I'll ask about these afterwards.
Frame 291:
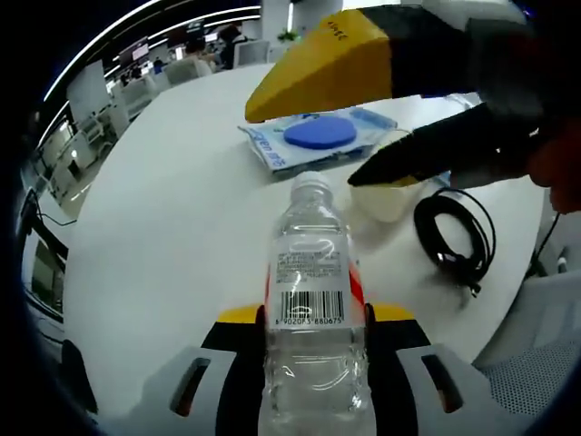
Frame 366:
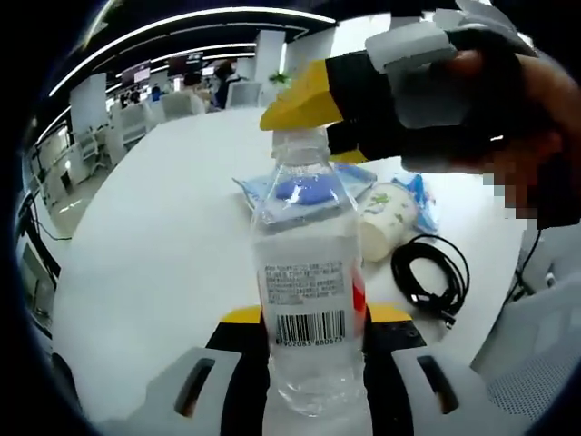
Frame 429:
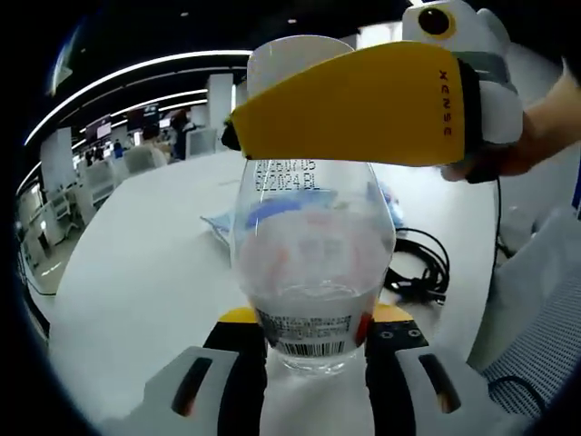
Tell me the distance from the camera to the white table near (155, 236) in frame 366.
It's 19.4 cm away.

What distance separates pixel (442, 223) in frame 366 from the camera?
Pixel (442, 223) in frame 366 sits about 29.1 cm away.

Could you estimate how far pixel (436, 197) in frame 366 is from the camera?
Its depth is about 36.1 cm.

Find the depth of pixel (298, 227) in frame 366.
8.1 cm or so.

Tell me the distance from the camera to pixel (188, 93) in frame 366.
Close to 139.7 cm.

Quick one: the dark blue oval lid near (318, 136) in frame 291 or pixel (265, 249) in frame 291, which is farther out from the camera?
The farther one is the dark blue oval lid near (318, 136) in frame 291.

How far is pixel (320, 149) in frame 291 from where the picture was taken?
I'd estimate 22.7 cm.

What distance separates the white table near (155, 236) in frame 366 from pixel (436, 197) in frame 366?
The distance is about 52.5 cm.

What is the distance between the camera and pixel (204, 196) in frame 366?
About 26.5 cm from the camera.

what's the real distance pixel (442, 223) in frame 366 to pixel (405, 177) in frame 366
Just about 15.7 cm.

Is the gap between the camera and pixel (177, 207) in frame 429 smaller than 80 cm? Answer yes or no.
Yes

